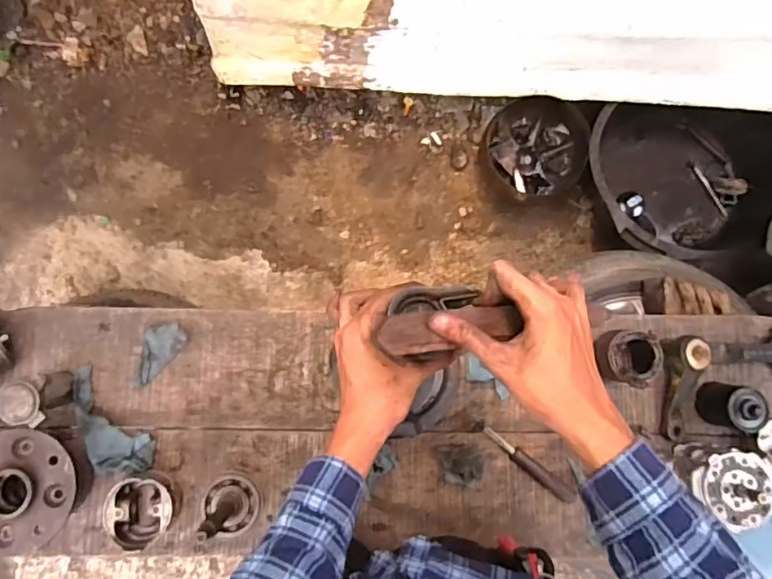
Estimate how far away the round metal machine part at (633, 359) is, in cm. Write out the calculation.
Edge pixels: (596, 358), (663, 358)
True size ≈ 9.5 cm
Size in pixels = 663 - 596 = 67 px
Focal length ≈ 570 px
Depth = focal length · true size / size in pixels = 570 · 9.5 / 67 = 80.8 cm
